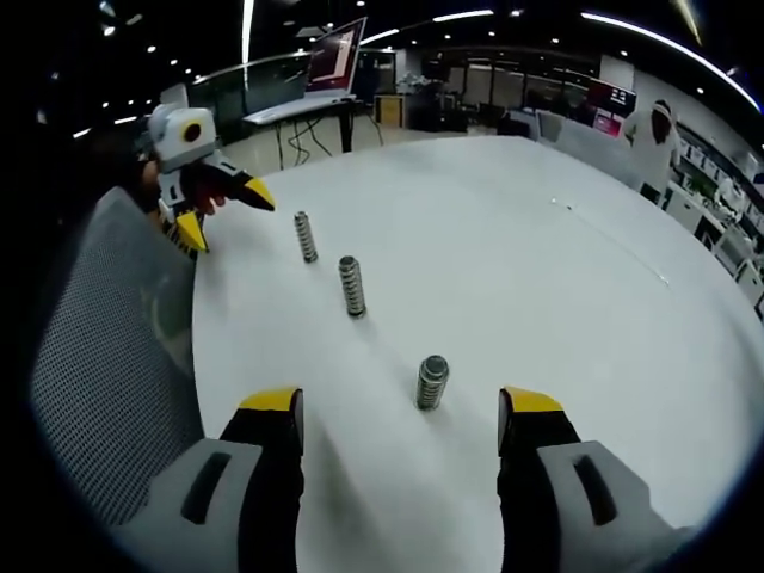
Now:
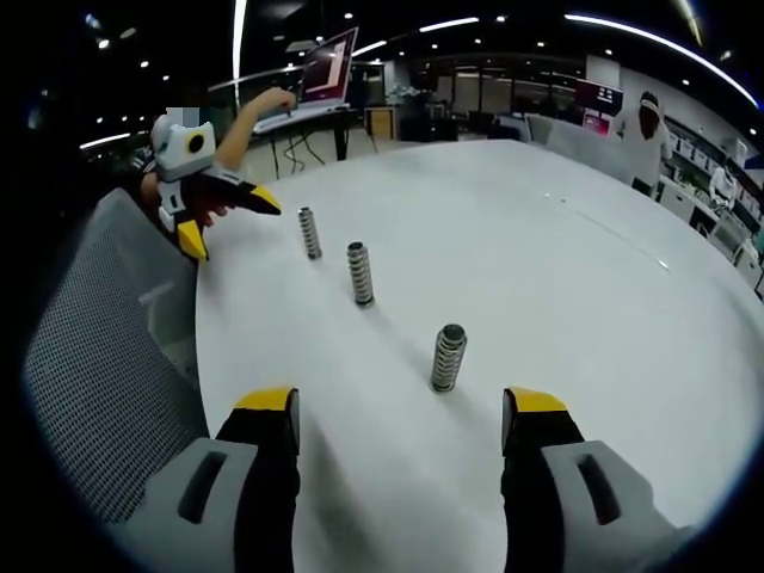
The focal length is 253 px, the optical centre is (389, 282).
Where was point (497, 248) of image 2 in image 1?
[496, 259]
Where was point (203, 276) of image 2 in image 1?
[202, 269]
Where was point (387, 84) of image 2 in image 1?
[398, 72]
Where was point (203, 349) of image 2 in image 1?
[200, 350]
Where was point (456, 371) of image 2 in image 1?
[440, 395]
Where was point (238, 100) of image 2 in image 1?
[247, 84]
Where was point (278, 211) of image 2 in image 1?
[272, 208]
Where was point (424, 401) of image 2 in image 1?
[410, 417]
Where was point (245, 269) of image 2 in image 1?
[242, 268]
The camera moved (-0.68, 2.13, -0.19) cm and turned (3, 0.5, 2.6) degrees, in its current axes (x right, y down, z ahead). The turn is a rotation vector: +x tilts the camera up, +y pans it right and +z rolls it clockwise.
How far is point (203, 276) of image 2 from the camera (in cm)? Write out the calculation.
In image 1: (202, 269)
Lens distortion: too large to triangulate
Depth ≈ 26.9 cm
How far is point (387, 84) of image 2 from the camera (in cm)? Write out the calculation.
In image 1: (398, 72)
Lens distortion: too large to triangulate
Depth ≈ 362.9 cm
